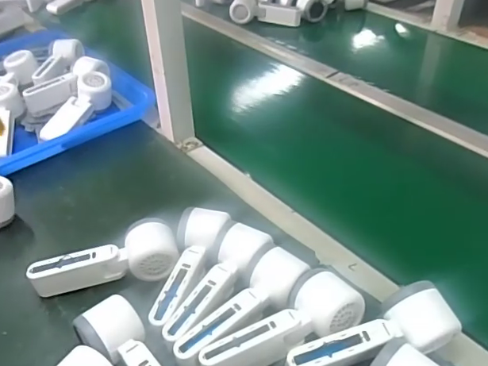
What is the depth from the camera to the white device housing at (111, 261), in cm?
57.6
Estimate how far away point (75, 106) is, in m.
0.809
